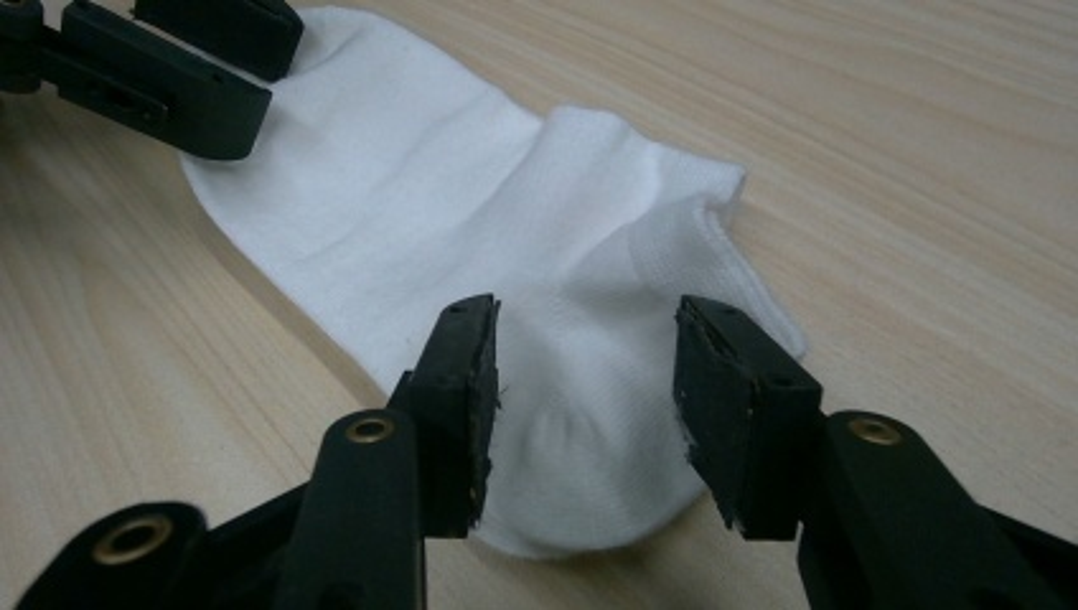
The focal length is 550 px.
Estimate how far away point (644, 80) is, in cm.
16.2
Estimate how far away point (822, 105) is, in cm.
15.1
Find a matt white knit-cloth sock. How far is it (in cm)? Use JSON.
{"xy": [413, 196], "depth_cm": 13.9}
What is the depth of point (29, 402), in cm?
13.1
